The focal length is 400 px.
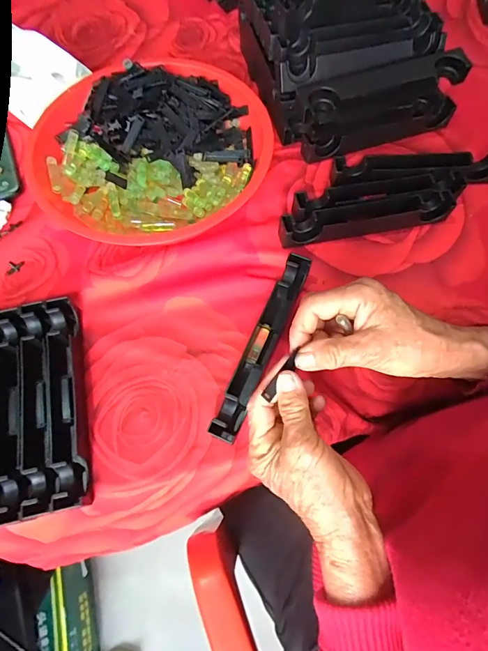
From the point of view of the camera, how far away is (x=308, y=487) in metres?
0.256

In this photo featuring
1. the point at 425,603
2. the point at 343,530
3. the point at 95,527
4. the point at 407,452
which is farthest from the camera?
the point at 95,527

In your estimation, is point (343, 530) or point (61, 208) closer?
point (343, 530)

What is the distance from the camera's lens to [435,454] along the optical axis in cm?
29.5

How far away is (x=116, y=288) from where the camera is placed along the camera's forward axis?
425mm

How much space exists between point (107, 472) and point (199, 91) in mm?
413

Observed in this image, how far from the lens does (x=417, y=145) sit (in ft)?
1.682

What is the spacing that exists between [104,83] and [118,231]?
0.169m

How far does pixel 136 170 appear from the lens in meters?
0.451

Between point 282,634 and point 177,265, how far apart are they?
40.5 centimetres

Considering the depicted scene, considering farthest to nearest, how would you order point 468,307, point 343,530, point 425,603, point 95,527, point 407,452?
point 468,307, point 95,527, point 407,452, point 343,530, point 425,603

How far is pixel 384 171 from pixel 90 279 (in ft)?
1.150

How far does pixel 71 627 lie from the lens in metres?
0.685

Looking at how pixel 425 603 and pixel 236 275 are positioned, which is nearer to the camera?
pixel 425 603

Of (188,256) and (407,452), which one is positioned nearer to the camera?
(407,452)

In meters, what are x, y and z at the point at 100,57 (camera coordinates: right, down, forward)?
(-0.207, -0.387, 0.576)

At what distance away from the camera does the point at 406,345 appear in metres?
0.267

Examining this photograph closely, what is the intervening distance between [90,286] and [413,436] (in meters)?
0.346

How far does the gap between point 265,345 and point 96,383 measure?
17.1 centimetres

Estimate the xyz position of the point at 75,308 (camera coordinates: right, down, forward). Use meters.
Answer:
(-0.175, -0.018, 0.416)

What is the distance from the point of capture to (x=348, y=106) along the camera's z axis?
1.447 ft

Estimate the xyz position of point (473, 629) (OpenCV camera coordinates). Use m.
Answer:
(0.099, 0.131, 0.172)

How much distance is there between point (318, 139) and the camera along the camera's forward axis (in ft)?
1.552
